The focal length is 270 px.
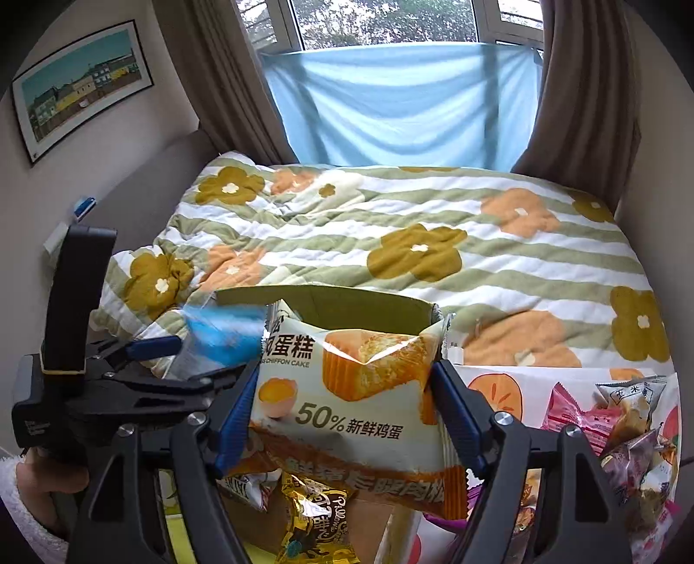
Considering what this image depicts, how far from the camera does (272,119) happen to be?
1063 millimetres

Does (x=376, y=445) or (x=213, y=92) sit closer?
(x=376, y=445)

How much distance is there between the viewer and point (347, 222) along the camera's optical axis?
0.817 m

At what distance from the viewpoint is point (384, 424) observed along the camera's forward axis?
0.085 metres

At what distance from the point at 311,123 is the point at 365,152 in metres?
0.319

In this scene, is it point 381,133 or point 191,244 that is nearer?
point 191,244

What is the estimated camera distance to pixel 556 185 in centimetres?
74.3

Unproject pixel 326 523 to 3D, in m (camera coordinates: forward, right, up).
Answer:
(0.163, -0.016, -0.190)

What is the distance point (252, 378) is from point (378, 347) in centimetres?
4.9

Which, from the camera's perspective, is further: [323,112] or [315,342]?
[323,112]

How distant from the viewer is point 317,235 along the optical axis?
80.7cm

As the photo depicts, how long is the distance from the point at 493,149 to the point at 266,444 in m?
1.386

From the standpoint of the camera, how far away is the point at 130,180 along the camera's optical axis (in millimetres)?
771

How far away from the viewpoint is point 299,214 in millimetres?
903

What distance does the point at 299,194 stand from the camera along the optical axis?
959mm

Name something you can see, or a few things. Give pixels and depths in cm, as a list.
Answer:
- striped flower quilt (390, 226): 77.0 cm
- chiffon cake packet (347, 385): 9.0 cm
- blue cloth (403, 103): 96.4 cm
- persimmon-print bag (498, 390): 25.5 cm

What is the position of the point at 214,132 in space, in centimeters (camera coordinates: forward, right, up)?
(107.5, -68.3, 85.5)

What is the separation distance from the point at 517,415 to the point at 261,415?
279mm
